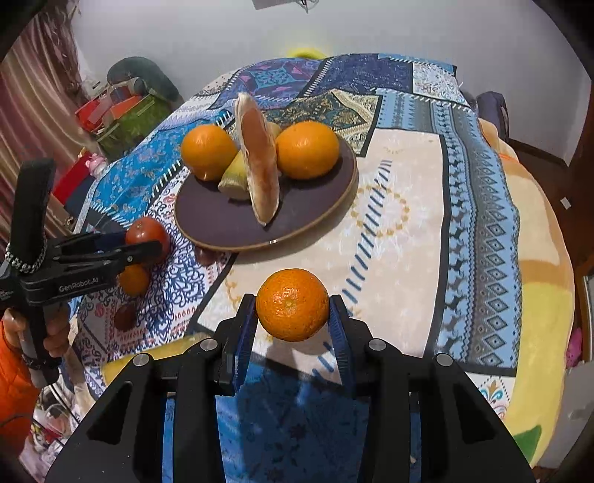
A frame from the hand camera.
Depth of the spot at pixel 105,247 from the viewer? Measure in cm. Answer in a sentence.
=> From where the picture was taken, the spot at pixel 105,247 is about 18.2 centimetres away.
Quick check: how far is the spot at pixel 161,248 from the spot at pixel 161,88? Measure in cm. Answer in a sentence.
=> In the real scene, the spot at pixel 161,248 and the spot at pixel 161,88 are separated by 154.8 centimetres, point to point.
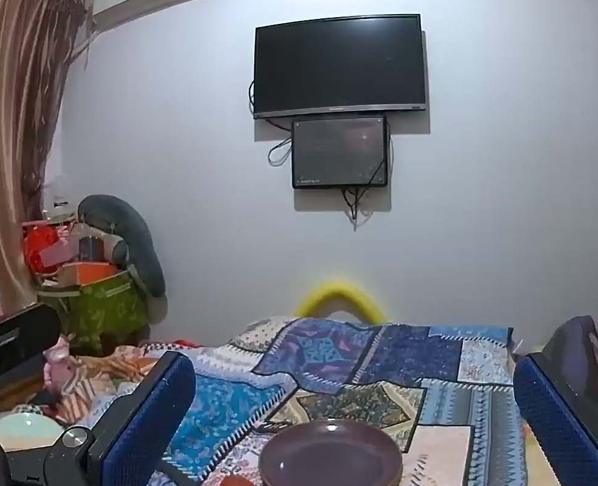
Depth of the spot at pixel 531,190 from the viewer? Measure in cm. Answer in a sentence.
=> From where the picture was taken, the spot at pixel 531,190 is about 136.5 centimetres away.
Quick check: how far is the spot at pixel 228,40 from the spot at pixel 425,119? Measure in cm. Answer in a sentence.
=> In the real scene, the spot at pixel 228,40 and the spot at pixel 425,119 are separated by 100.1 centimetres, point to point.
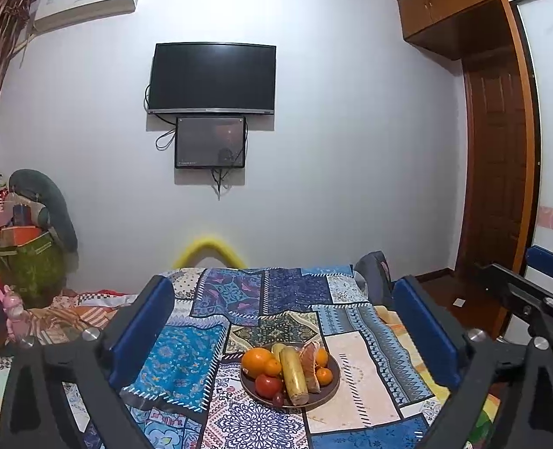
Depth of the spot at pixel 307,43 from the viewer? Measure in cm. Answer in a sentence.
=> From where the picture was taken, the spot at pixel 307,43 is about 142.6 centimetres away.
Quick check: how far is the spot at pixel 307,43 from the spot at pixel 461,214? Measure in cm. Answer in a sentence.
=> In the real scene, the spot at pixel 307,43 and the spot at pixel 461,214 are separated by 189.7 centimetres, point to point.
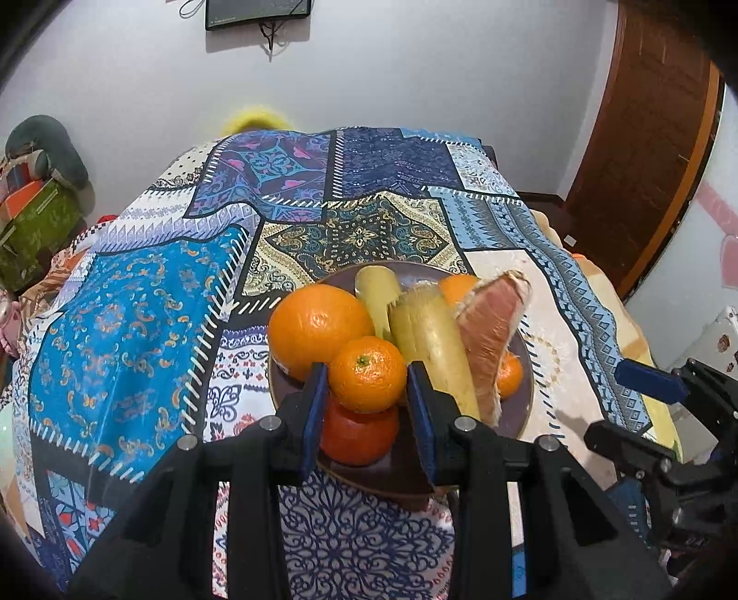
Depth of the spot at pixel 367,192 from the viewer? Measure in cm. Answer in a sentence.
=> From where the picture was taken, the spot at pixel 367,192 is about 37.1 centimetres away.
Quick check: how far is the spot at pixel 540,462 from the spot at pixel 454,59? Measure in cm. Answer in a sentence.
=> In the real scene, the spot at pixel 540,462 and the spot at pixel 454,59 are separated by 147.8 centimetres, point to point.
